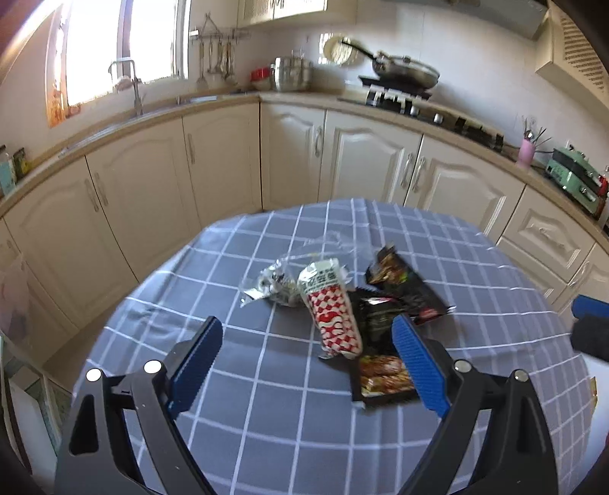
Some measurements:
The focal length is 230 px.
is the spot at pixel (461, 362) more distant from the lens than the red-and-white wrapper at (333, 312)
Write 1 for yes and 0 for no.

0

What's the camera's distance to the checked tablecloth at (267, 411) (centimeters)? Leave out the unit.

12.5

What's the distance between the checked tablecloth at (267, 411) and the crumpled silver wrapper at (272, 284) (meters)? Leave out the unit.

0.094

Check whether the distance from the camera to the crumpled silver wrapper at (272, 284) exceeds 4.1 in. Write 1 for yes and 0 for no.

1

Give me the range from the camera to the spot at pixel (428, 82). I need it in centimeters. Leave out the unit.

72.6

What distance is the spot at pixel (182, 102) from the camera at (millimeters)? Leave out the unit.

1013

